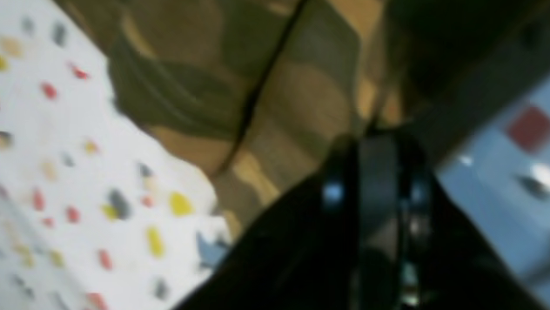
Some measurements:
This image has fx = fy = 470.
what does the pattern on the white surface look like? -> it's scattered with small spots in red, yellow and grey.
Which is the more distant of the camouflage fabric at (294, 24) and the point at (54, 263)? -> the point at (54, 263)
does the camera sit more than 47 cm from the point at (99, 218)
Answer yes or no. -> no
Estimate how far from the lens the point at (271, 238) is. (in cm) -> 8.7 cm
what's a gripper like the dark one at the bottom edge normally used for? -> grasping and picking things up
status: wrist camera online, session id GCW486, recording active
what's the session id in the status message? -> GCW486
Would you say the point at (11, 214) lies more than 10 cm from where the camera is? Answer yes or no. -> yes
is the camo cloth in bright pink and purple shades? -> no, it's greens and browns
